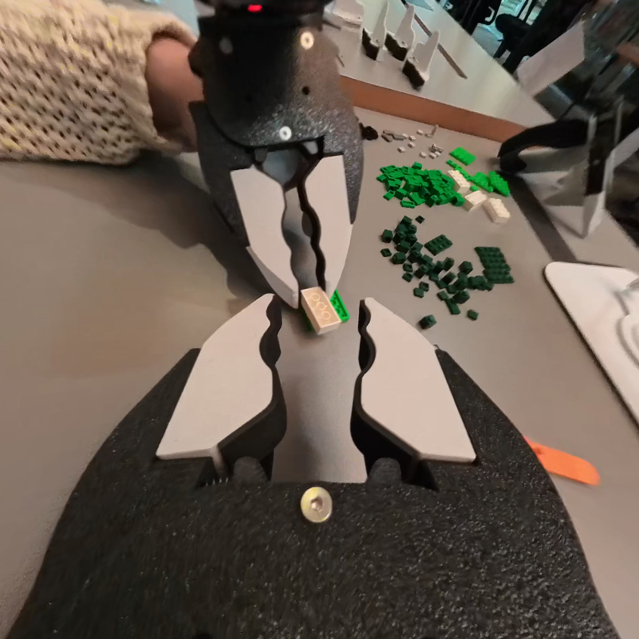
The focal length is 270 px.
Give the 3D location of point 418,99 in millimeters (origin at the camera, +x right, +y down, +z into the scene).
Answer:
(149, -332, 404)

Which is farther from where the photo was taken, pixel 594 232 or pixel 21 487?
pixel 594 232

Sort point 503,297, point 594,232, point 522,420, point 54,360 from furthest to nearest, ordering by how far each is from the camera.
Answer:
point 594,232, point 503,297, point 522,420, point 54,360

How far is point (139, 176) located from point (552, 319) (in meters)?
0.409

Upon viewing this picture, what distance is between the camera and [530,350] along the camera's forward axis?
0.238 meters

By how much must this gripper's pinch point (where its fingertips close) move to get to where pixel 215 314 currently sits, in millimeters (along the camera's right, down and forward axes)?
(-73, 6, 42)

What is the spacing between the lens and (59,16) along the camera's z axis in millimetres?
164

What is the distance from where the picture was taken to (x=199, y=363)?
0.086m

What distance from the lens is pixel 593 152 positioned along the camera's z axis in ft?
1.051

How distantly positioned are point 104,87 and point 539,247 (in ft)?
1.454

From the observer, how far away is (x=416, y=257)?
0.823ft

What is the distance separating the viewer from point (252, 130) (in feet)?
0.458

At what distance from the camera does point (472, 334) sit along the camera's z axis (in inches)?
9.11

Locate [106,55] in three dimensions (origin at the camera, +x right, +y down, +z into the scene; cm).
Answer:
(-13.8, -17.0, 17.3)

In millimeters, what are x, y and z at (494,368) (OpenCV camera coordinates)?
(143, 40, 219)

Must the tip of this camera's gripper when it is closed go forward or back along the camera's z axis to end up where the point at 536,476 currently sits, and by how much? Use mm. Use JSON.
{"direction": "back", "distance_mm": 86}

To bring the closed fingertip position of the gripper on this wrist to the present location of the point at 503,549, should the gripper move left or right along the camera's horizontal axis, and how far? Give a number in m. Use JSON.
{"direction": "right", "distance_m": 0.030}

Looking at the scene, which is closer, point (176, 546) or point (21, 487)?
point (176, 546)

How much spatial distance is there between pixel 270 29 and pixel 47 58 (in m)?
0.161

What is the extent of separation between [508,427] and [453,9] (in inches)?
184.69

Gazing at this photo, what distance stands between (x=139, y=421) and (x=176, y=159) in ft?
0.903

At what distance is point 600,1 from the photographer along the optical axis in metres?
1.967

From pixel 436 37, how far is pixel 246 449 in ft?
1.897

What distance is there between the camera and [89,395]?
5.72 inches

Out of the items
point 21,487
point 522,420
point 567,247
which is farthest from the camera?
point 567,247

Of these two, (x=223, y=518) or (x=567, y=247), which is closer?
(x=223, y=518)

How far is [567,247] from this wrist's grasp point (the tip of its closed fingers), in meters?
0.380
